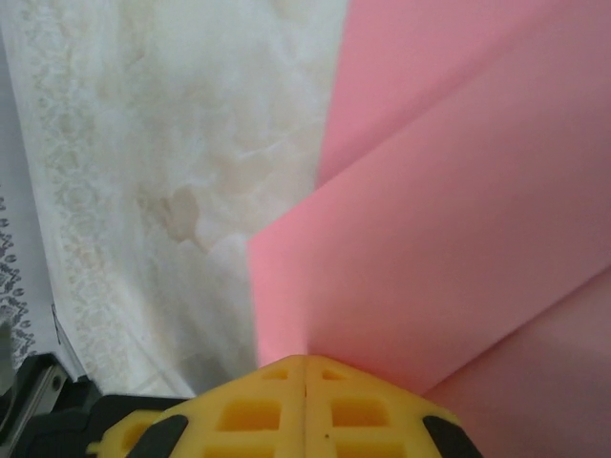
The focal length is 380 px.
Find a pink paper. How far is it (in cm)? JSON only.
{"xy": [472, 219], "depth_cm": 7.0}
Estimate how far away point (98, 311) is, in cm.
34.0
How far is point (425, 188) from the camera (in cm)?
7.5
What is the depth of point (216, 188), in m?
0.141
